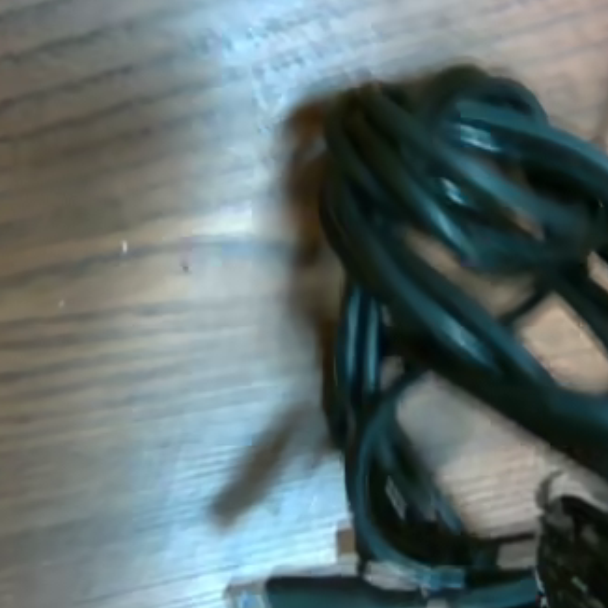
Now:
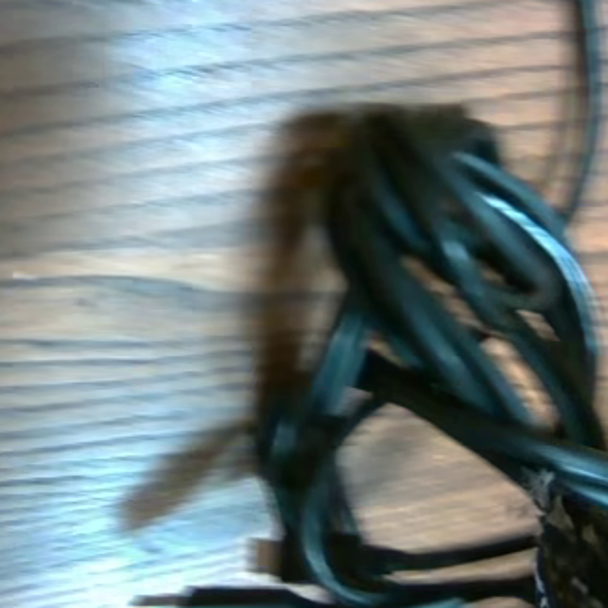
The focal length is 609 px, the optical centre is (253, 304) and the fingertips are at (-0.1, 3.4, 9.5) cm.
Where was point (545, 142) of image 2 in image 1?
[607, 62]
